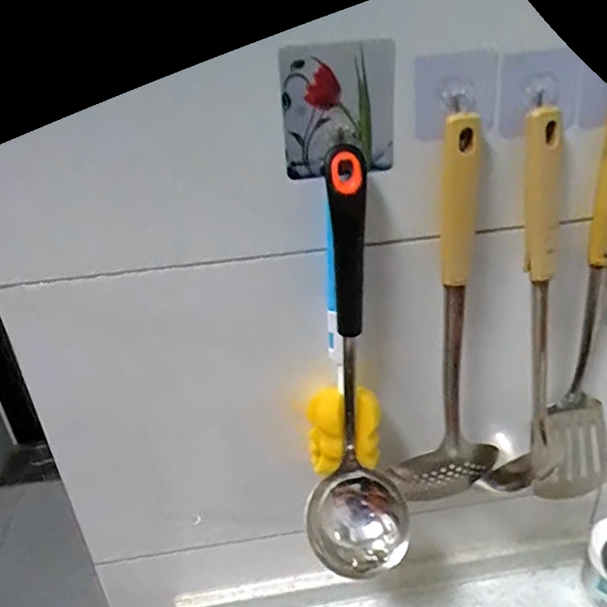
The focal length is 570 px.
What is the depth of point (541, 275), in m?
0.404
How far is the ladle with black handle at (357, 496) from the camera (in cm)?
41.9
